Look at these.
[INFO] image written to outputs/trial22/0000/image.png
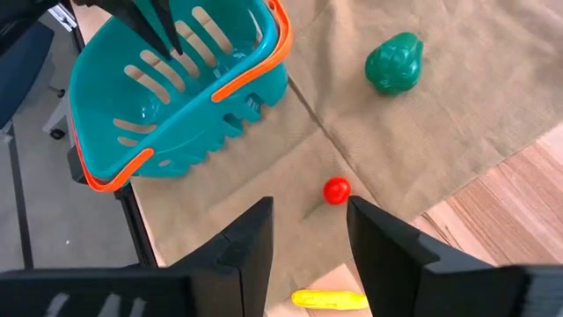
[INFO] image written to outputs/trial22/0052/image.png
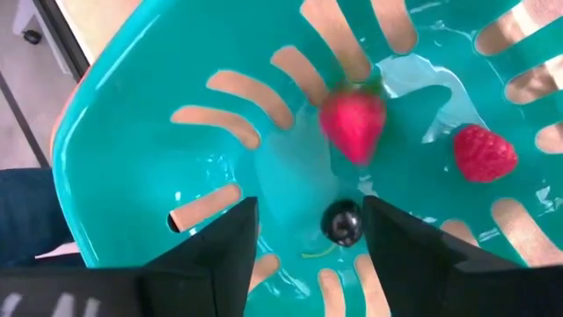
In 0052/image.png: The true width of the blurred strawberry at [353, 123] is 3cm.
